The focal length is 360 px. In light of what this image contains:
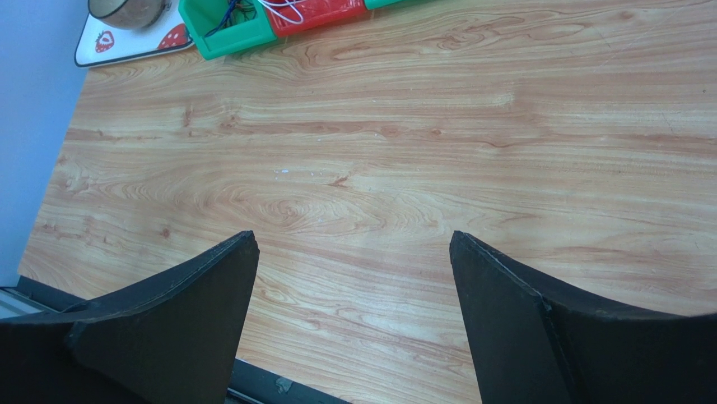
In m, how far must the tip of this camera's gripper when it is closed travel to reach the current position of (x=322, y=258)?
0.23

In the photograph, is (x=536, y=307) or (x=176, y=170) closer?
(x=536, y=307)

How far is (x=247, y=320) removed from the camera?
0.39 meters

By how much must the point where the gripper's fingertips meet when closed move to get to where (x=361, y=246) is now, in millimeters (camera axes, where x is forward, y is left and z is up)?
(206, -8, -28)

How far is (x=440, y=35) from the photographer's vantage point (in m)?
0.38

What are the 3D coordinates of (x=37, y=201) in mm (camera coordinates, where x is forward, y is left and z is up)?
(660, 585, -1)

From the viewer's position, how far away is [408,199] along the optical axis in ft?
1.14

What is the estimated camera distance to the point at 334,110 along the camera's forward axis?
410mm

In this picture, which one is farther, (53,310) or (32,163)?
(32,163)

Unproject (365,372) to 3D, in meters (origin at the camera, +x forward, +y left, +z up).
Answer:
(0.324, -0.010, -0.154)

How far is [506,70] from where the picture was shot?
336mm

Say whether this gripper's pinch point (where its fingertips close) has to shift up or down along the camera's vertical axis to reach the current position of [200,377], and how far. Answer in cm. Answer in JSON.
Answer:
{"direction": "down", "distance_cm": 3.0}

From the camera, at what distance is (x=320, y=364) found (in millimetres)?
343

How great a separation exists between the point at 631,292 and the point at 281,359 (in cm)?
30.7

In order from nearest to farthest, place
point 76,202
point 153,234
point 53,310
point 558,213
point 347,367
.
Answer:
point 558,213
point 347,367
point 153,234
point 53,310
point 76,202

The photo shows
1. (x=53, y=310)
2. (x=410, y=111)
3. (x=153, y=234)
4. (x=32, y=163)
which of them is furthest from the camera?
(x=32, y=163)

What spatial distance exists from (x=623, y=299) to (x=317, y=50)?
39.6 centimetres

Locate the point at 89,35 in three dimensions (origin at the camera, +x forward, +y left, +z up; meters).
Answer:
(0.693, 0.512, 0.321)

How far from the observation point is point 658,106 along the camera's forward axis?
10.93 inches

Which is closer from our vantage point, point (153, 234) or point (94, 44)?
point (153, 234)

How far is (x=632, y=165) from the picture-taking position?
0.28m

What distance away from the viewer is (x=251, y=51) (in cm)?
49.5

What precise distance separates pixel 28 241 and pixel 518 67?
80.2 centimetres

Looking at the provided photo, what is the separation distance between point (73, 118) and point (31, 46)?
5.65 inches

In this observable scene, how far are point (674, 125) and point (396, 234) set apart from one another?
0.23m

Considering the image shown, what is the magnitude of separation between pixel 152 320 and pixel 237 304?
0.05 meters

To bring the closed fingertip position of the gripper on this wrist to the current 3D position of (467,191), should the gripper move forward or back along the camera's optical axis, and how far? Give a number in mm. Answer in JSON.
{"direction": "forward", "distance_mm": 175}
